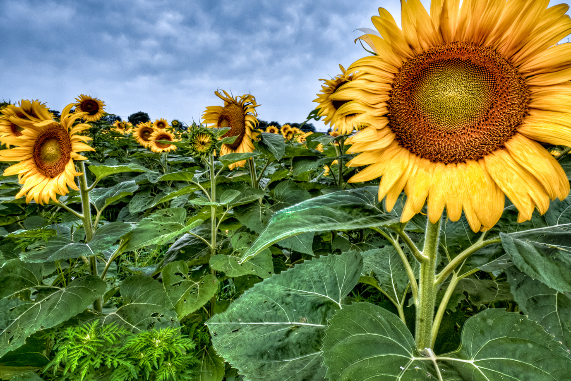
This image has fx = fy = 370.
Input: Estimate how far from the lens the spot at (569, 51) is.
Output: 323 mm
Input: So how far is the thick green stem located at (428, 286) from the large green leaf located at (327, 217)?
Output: 154 mm
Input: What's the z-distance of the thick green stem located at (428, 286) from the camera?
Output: 377 mm
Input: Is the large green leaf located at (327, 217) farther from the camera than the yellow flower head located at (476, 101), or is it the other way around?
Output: the yellow flower head
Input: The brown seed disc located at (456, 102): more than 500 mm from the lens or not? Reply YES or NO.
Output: NO
